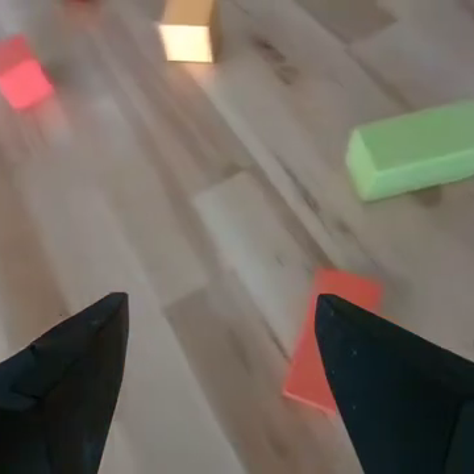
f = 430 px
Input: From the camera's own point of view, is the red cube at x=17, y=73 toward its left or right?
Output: Left.
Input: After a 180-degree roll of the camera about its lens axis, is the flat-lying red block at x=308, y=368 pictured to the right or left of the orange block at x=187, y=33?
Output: Left.
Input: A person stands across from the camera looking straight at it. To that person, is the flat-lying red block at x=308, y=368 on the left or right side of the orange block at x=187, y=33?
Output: Left.
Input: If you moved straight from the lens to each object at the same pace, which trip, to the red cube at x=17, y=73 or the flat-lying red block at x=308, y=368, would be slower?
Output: The red cube.
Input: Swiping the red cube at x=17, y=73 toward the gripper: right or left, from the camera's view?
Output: Right.
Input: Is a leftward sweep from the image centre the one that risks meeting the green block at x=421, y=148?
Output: No.
